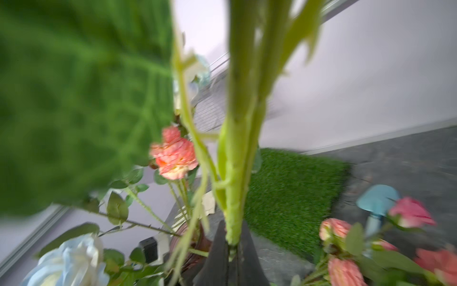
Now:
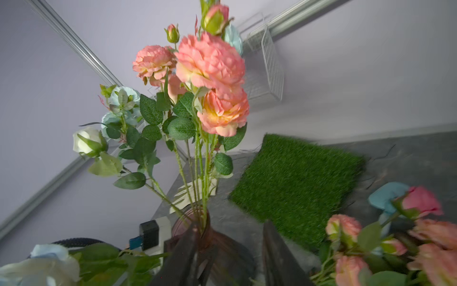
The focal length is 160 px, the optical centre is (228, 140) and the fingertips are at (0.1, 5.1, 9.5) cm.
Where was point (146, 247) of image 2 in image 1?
[148, 262]
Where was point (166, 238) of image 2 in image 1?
[164, 251]
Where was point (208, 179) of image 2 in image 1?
[203, 200]
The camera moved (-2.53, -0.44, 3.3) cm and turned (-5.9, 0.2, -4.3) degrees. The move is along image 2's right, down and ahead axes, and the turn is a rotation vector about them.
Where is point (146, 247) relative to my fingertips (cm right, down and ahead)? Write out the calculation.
In image 1: (148, 262)
Lens distortion: small, but non-square pixels can throw off triangulation
Estimated depth ~ 25.6 cm
Right of the camera ~ -13.1 cm
Down from the camera ~ 16.0 cm
Offset = (right, down, depth) - fingertips = (-13.1, 16.0, 25.6) - (0.1, 5.1, 9.5) = (-13.2, 10.9, 16.1) cm
Between the fingers? no
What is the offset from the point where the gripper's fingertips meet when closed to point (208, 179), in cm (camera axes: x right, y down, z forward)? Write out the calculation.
In image 1: (203, 200)
Lens distortion: small
Corrected for the turn = (203, 200) rotated by (5.9, -0.2, 4.3) degrees = (200, 180)
Disparity in x = 200 - 208 = -8 px, too small to triangulate
Estimated depth ~ 27.2 cm
Right of the camera ~ -3.4 cm
Down from the camera ~ 6.2 cm
Offset = (right, down, depth) - fingertips = (-3.4, 6.2, 27.2) - (0.1, 5.1, 9.5) = (-3.5, 1.1, 17.7) cm
Between the fingers? no
